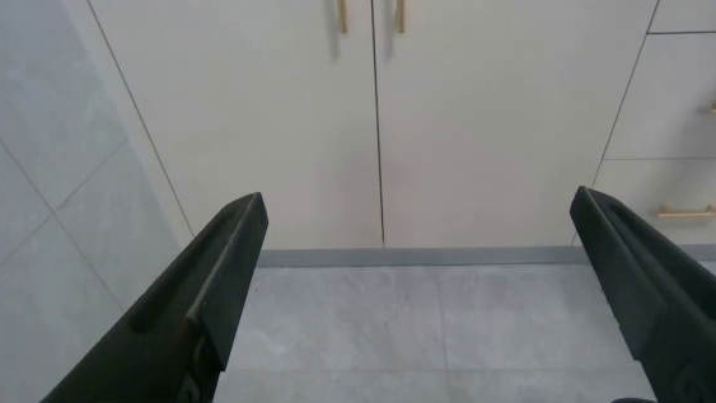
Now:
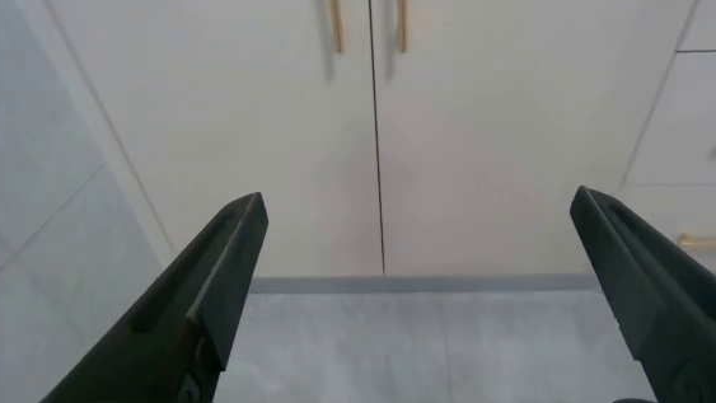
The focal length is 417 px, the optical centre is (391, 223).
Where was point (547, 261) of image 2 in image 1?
[535, 233]
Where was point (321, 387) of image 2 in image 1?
[325, 350]
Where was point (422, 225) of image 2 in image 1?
[419, 198]
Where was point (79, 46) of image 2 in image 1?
[108, 27]
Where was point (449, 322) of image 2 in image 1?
[444, 292]
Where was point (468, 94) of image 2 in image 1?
[460, 72]
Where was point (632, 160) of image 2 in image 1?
[611, 135]
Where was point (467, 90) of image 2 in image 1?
[459, 69]
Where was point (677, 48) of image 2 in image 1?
[647, 31]
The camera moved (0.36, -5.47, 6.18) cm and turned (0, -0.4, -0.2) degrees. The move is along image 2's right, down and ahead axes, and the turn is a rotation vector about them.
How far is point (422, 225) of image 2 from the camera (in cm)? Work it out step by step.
Match in image 1: (419, 198)
Lens distortion: small
With the camera's turn undone = (419, 198) rotated by (0, 0.4, 0.2) degrees = (422, 198)
Shift in y = 198 - 225 = -27 px
Pixels from centre = 198 - 223 = -25 px
Depth = (focal length · move down - pixels from centre · move ahead) / shift = (417 · (-5.47) - (-25) · 6.18) / (-27) = (-2280.99 - (-154.5)) / (-27) = -2126.49 / (-27) = 78.8 cm
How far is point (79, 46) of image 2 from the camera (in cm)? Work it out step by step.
Match in image 1: (108, 27)
Lens distortion: small
With the camera's turn undone = (108, 27) rotated by (0, 0.4, 0.2) degrees = (113, 27)
Shift in x = 113 - 79 = 34 px
Pixels from centre = 113 - 391 = -278 px
Depth = (focal length · move right - pixels from centre · move ahead) / shift = (417 · 0.36 - (-278) · 6.18) / 34 = (150.12 - (-1718.04)) / 34 = 1868.16 / 34 = 54.9 cm
